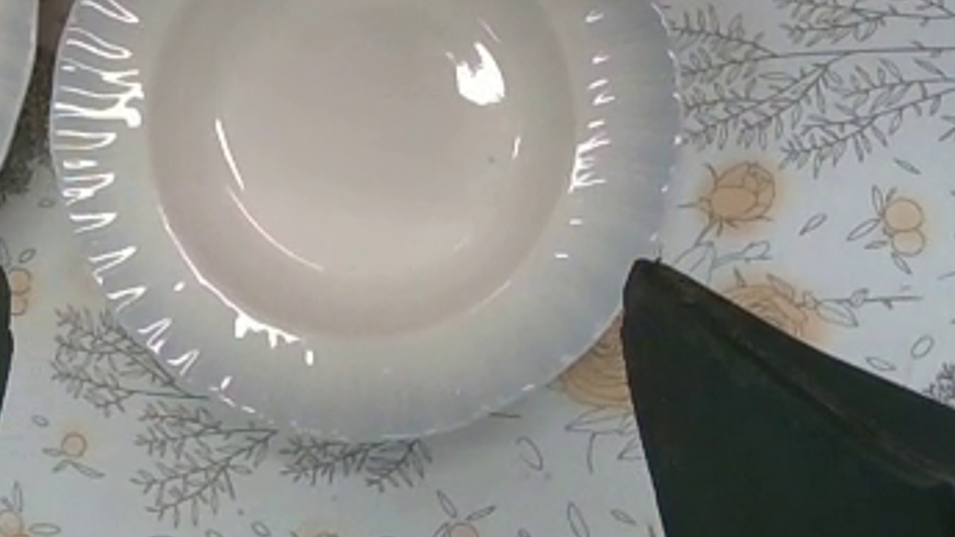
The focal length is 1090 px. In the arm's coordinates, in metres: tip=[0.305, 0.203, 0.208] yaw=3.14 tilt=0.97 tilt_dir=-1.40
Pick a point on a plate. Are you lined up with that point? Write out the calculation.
Plate: at (364, 125)
Where the gripper would land if lowered vertically: (468, 259)
Gap right in the picture ~ -0.032 m
Gap up in the picture ~ 0.040 m
Picture right, in the arm's axes = (cos(yaw), sin(yaw)) = (cos(3.14), sin(3.14)) = (-1.000, 0.002)
Picture up, in the arm's axes = (-sin(yaw), cos(yaw)) = (-0.002, -1.000)
Move = gap right * picture right + gap up * picture up = -0.032 * (-1.000, 0.002) + 0.040 * (-0.002, -1.000) = (0.032, -0.040) m
Goal = tip + move = (0.305, 0.203) + (0.032, -0.040) = (0.337, 0.163) m
Distance to move = sqrt(0.032**2 + (-0.040)**2) = 0.051 m
Lined up (within 0.02 m)? 0.051 >= 0.02, so no
